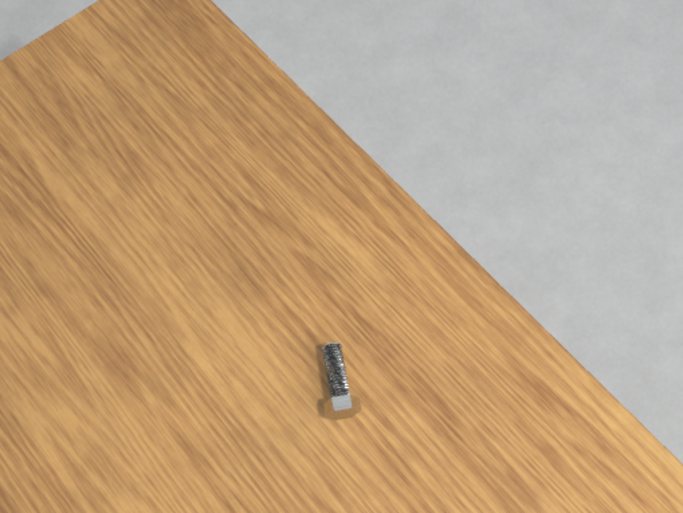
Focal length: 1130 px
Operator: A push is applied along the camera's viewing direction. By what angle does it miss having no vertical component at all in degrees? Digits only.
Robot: 63
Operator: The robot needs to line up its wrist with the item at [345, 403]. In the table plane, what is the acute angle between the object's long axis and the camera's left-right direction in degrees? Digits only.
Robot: 81
